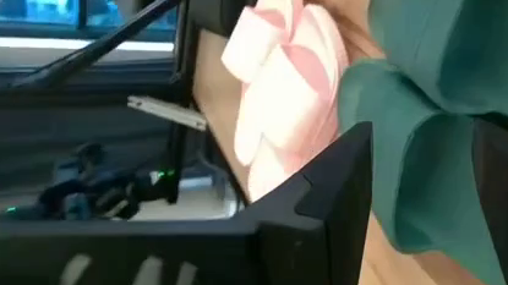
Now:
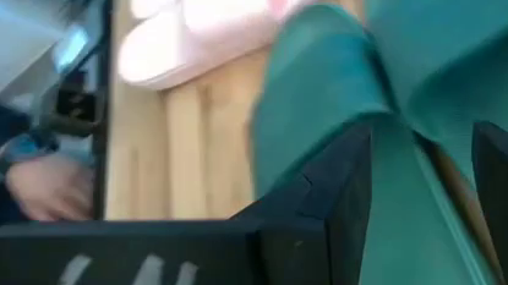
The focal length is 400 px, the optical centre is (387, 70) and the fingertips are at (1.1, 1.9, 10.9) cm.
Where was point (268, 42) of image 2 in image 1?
[336, 121]
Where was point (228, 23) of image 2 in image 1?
[300, 125]
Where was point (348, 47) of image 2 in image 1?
[384, 83]
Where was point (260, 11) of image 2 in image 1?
[314, 101]
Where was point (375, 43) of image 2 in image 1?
[399, 68]
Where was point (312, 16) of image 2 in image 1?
[350, 78]
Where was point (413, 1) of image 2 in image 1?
[401, 17]
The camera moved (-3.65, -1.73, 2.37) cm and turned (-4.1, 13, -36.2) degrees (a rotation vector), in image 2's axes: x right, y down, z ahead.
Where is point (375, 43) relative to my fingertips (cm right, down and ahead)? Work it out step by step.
Same point in image 1: (399, 68)
Lens distortion: small
Without the rotation = (399, 68) rotated by (4.1, -13, 36.2) degrees = (321, 20)
Disparity in x = 321 - 375 = -54 px
Pixels from centre = 321 - 387 = -66 px
Depth = (focal length * move right - pixels from centre * move ahead) / disparity = (400 * (-3.65) - (-66) * 2.37) / (-54) = (-1460 - (-156.42)) / (-54) = -1303.58 / (-54) = 24.1 cm
Right of the camera = (x - centre x) * depth / focal length = (375 - 387) * 24.1 / 400 = -0.7 cm
Down from the camera = (y - centre y) * depth / focal length = (43 - 70) * 24.1 / 400 = -1.6 cm
Offset = (right, down, depth) - fingertips = (-0.7, -1.6, 24.1) - (1.1, 1.9, 10.9) = (-1.8, -3.5, 13.2) cm
Between the fingers? no
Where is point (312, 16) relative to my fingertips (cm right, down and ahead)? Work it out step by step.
Same point in image 1: (350, 78)
Lens distortion: small
Without the rotation = (350, 78) rotated by (4.1, -13, 36.2) degrees = (272, -3)
Disparity in x = 272 - 312 = -40 px
Pixels from centre = 272 - 387 = -115 px
Depth = (focal length * move right - pixels from centre * move ahead) / disparity = (400 * (-3.65) - (-115) * 2.37) / (-40) = (-1460 - (-272.55)) / (-40) = -1187.45 / (-40) = 29.7 cm
Right of the camera = (x - centre x) * depth / focal length = (312 - 387) * 29.7 / 400 = -5.6 cm
Down from the camera = (y - centre y) * depth / focal length = (16 - 70) * 29.7 / 400 = -4.0 cm
Offset = (right, down, depth) - fingertips = (-5.6, -4.0, 29.7) - (1.1, 1.9, 10.9) = (-6.7, -5.9, 18.8) cm
Between the fingers? no
